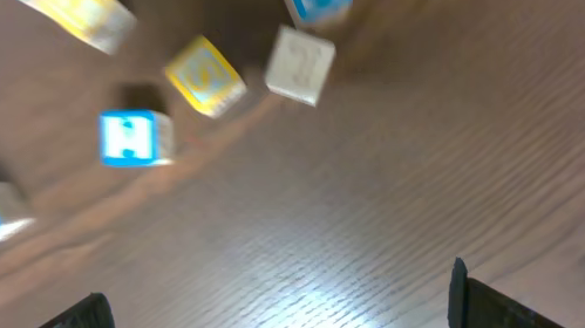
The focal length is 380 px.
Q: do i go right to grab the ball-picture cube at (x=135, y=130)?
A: No.
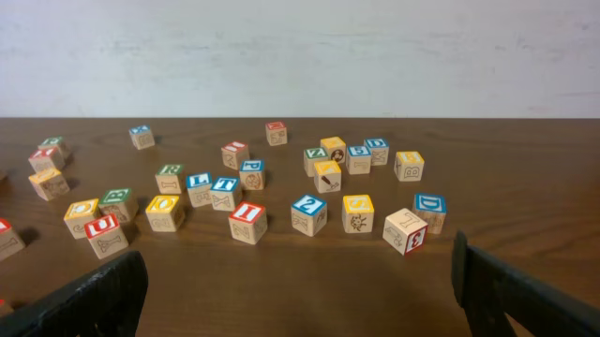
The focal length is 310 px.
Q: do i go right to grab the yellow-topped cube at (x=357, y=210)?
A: Yes.
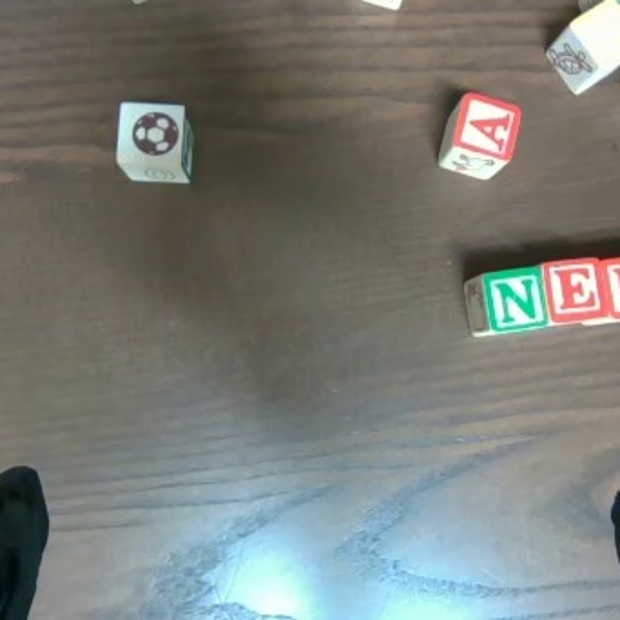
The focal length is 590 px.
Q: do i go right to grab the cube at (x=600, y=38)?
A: Yes.
